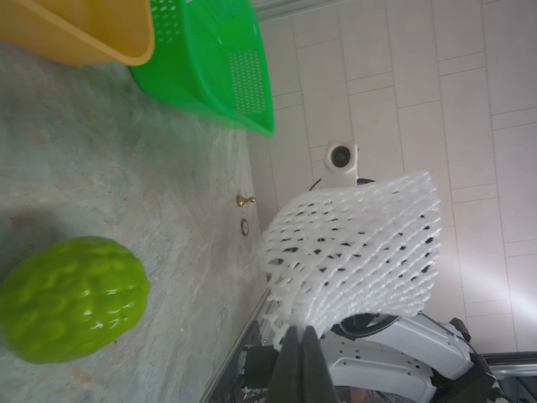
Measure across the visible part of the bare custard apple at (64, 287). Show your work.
Physical span ≈ 6.6 cm
Edge pixels: (46, 249), (94, 352)
Span in pixels = √((94 − 46)² + (352 − 249)²) = 114 px
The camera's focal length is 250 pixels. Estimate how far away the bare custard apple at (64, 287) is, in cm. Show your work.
Depth = focal length × physical span ÷ span in pixels = 250 × 6.6 ÷ 114 = 14.5 cm
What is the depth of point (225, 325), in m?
0.418
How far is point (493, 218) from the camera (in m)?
0.653
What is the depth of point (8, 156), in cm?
16.5
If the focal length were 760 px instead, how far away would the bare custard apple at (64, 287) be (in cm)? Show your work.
Depth = focal length × physical span ÷ span in pixels = 760 × 6.6 ÷ 114 = 44.0 cm
